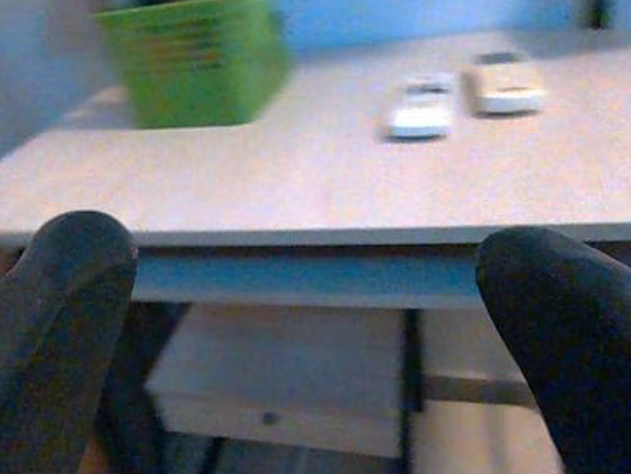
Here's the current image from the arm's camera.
### Is distance camera to the surface at (547, 56) smaller than 10 in? Answer yes or no.
No.

### How far does the surface at (309, 171) sit from the surface at (221, 169)?
3.0 in.

### How far does the surface at (309, 171) lie from the point of view of this shot?
17.5 in.

